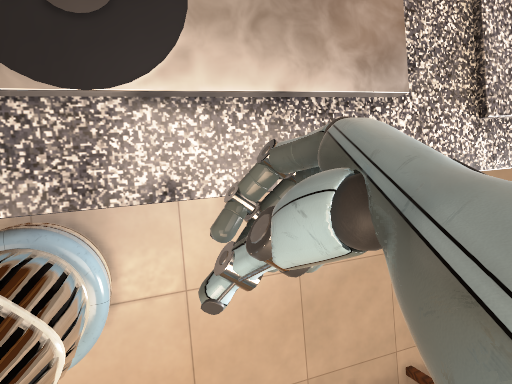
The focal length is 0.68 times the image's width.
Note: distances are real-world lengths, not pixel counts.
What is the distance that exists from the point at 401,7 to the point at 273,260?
0.584 metres

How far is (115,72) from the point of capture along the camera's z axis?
0.420m

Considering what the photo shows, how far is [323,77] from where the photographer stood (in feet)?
1.703

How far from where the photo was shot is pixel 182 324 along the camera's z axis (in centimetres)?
139.2

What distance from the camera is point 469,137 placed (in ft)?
2.167

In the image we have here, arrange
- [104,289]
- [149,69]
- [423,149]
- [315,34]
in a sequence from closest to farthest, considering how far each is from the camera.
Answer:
[423,149]
[149,69]
[315,34]
[104,289]

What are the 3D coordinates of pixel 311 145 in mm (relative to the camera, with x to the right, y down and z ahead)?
(26, -22, 164)

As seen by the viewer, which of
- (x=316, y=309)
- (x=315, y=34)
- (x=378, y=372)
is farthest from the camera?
(x=378, y=372)

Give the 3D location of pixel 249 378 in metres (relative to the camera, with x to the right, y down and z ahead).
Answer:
(-0.027, 0.788, 1.491)

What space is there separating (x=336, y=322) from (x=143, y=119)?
4.812 ft

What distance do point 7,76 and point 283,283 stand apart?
4.368 ft

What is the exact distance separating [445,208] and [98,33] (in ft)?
1.474

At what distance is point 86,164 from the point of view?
436mm

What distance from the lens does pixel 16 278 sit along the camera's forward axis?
2.538ft

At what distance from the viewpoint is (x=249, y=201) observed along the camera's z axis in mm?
213

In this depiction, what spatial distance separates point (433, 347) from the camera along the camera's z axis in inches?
2.56

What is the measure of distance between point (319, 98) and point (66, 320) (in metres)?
0.734

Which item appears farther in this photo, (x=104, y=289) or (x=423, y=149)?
(x=104, y=289)

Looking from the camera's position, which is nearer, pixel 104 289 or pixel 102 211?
pixel 104 289

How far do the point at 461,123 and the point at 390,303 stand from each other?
4.320 feet

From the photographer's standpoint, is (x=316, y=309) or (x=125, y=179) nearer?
(x=125, y=179)

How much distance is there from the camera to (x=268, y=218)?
14.3 centimetres

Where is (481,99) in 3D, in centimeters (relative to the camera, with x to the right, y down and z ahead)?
(42.2, -17.3, 66.0)
